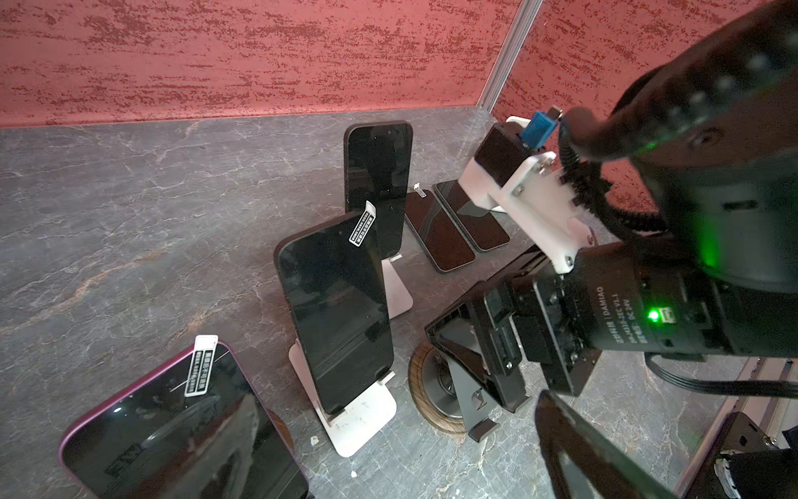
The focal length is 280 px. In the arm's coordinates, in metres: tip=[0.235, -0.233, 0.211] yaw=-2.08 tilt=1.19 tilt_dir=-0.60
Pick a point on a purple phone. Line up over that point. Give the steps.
Purple phone: pixel (173, 431)
Spot straight below the gripper: (339, 470)
Offset right in the picture ≈ -0.096 m
Offset up in the picture ≈ 0.005 m
Picture right, in the arm's axes = (cos(yaw), sin(yaw)) = (cos(-2.08), sin(-2.08)) = (-0.487, -0.873)
Picture up, in the arm's axes = (-sin(yaw), cos(yaw)) = (0.873, -0.487)
Move = offset right × picture right + offset up × picture up = -0.096 × (-0.487, -0.873) + 0.005 × (0.873, -0.487) = (0.051, 0.081) m
New position = tip + move = (0.235, -0.233) + (0.051, 0.081) = (0.286, -0.152) m
Distance to move = √(0.051² + 0.081²) = 0.096 m
Lined up already (within 0.02 m)? 0.096 ≥ 0.02, so no
